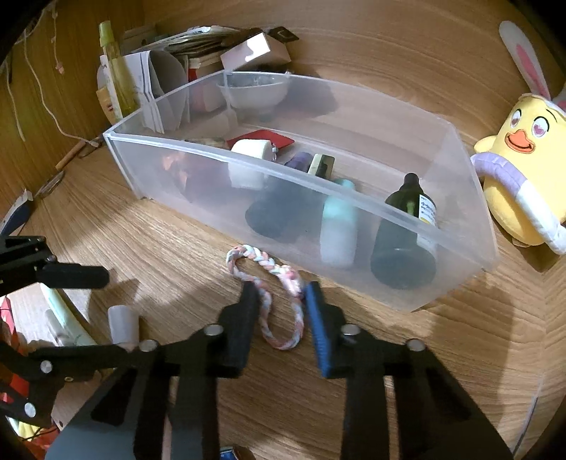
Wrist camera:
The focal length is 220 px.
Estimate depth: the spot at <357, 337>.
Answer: 0.071 meters.
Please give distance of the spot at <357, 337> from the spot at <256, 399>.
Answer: 0.067 meters.
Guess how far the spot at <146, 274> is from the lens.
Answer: 0.136 meters.
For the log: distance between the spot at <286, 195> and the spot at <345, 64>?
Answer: 0.275 meters.
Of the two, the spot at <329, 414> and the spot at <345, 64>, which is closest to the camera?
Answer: The spot at <329, 414>.
